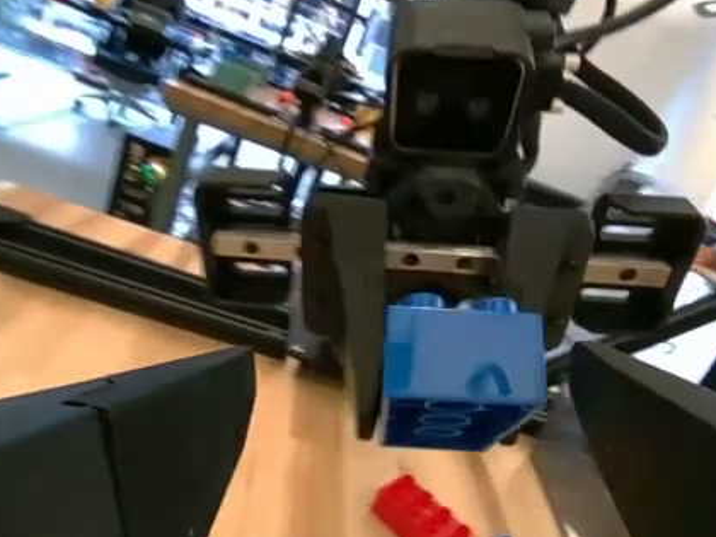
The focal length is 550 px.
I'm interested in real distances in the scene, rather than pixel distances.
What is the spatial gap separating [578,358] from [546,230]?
3.50 inches

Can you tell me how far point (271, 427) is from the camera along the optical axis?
0.411m

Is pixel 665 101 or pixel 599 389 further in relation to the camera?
pixel 665 101

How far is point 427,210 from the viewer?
211 millimetres

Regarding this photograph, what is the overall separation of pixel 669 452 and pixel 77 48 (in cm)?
449.3

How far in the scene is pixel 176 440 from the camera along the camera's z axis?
0.074m

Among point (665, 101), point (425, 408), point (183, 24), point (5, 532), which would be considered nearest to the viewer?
point (5, 532)

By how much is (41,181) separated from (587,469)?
2.819 meters

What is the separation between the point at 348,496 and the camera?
1.226 ft

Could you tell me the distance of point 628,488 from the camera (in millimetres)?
87

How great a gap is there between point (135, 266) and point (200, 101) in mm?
1234

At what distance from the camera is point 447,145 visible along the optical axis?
0.690ft

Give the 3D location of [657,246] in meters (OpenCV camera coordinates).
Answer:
(0.114, -0.008, 0.209)

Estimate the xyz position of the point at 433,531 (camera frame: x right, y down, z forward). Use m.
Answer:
(0.049, 0.168, 0.350)

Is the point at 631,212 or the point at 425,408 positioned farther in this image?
the point at 631,212

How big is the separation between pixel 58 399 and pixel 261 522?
297mm

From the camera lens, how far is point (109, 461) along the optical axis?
61 mm

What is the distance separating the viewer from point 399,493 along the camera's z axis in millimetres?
367

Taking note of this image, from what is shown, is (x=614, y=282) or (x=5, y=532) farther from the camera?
(x=614, y=282)

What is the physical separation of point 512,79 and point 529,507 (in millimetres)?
367

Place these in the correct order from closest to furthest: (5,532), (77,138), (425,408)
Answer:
1. (5,532)
2. (425,408)
3. (77,138)

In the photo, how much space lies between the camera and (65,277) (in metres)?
0.466

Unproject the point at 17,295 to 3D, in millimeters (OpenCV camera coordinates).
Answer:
(-269, 22, 435)
